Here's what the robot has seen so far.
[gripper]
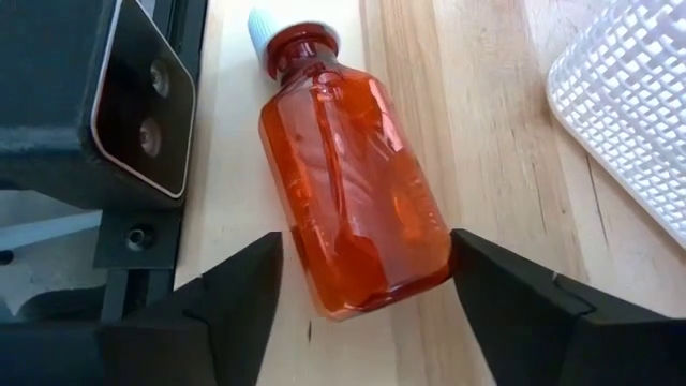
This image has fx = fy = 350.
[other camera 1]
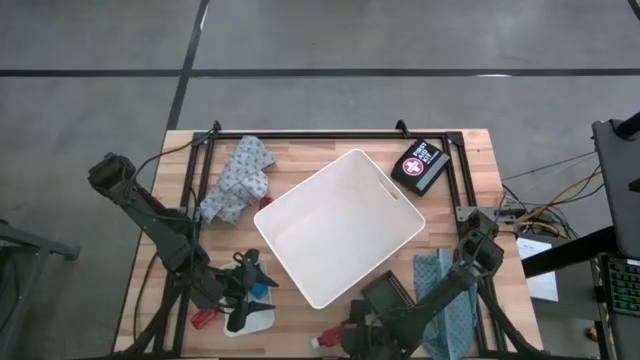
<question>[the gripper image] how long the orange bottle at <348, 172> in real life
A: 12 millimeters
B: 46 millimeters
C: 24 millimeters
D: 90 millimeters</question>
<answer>D</answer>
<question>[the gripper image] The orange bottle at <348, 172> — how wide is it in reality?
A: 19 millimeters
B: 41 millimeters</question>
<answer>B</answer>
